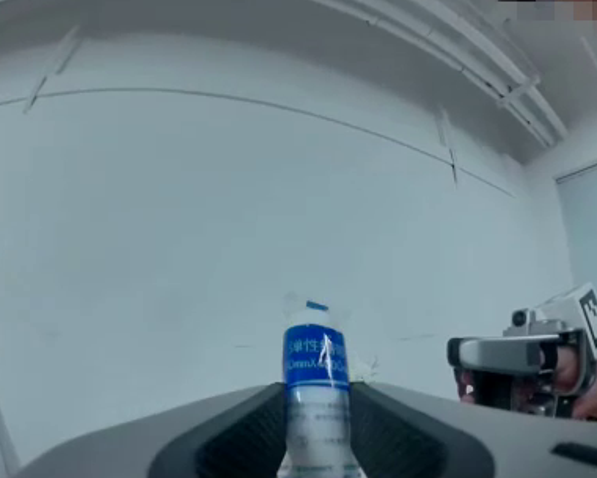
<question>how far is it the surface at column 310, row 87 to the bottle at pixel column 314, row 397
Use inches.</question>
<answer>~57.4 inches</answer>
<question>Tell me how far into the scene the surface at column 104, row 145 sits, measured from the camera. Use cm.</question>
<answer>~84.0 centimetres</answer>
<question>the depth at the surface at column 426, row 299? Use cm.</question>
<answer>~108.6 centimetres</answer>
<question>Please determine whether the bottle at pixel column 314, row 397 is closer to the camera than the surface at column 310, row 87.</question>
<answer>Yep</answer>
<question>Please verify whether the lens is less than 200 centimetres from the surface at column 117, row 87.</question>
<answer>Yep</answer>
